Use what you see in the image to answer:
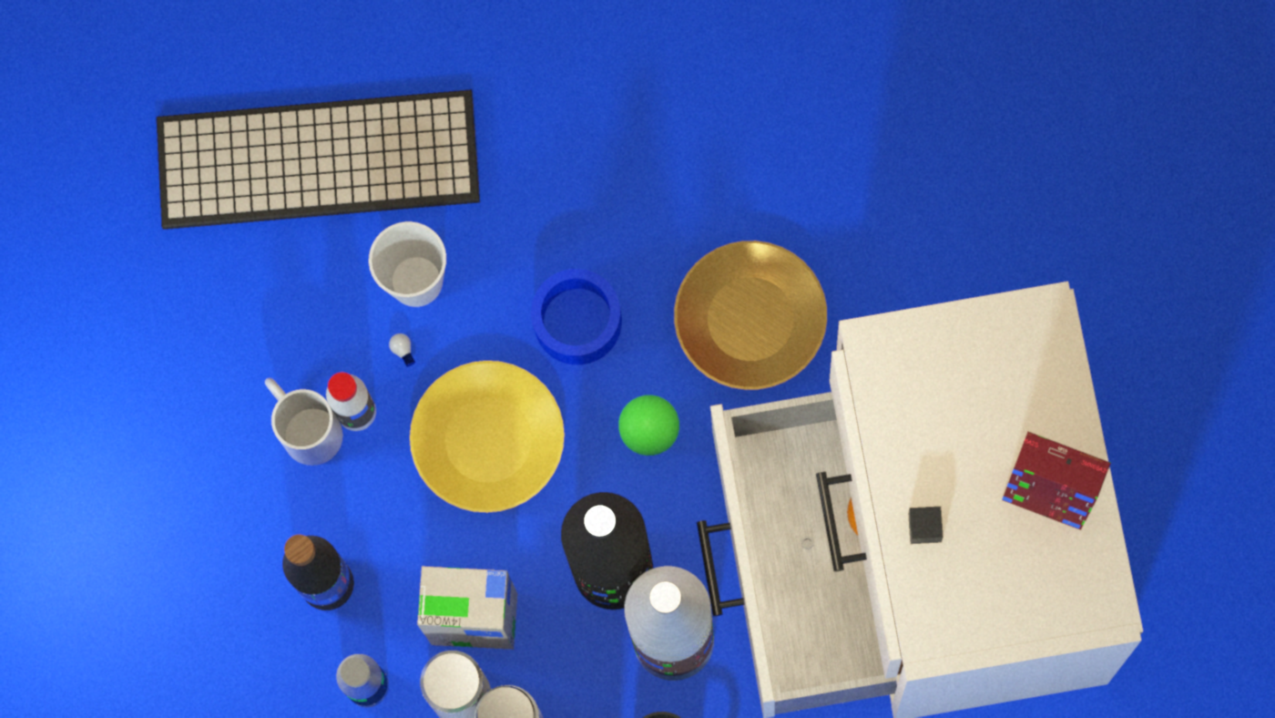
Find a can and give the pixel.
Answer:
(453, 684)

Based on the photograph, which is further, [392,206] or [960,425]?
[392,206]

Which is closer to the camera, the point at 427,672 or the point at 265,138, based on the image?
the point at 427,672

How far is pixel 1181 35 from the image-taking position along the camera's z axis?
3.825m

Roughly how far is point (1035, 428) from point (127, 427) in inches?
40.79

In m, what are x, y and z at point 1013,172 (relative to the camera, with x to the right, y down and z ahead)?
(0.420, -0.208, 3.798)

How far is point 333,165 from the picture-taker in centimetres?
381.4

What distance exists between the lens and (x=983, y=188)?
3795 mm

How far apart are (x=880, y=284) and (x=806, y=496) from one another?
25.7cm

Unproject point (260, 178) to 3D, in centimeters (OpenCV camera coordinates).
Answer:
(-42.3, -20.3, 381.4)

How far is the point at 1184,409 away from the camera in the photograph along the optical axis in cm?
373.2

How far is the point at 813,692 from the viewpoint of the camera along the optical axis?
11.632ft

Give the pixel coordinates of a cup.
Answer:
(409,262)

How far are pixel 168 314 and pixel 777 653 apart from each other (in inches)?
30.66

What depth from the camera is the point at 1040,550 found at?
11.025 ft

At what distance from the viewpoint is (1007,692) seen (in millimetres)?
3579

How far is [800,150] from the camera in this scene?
3812mm

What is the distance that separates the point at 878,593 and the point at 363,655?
0.589 meters
